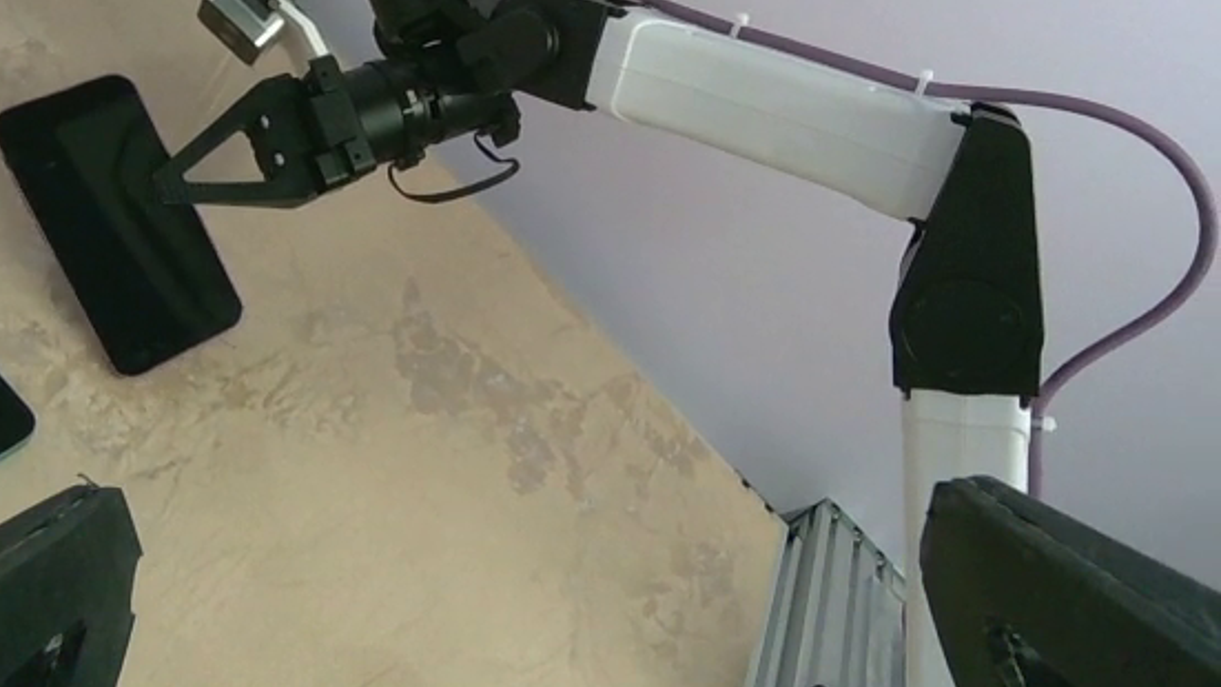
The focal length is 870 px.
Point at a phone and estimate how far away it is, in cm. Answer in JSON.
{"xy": [80, 149], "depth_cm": 43.1}
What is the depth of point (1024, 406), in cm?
39.1
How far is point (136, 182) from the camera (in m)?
0.441
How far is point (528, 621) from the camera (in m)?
0.493
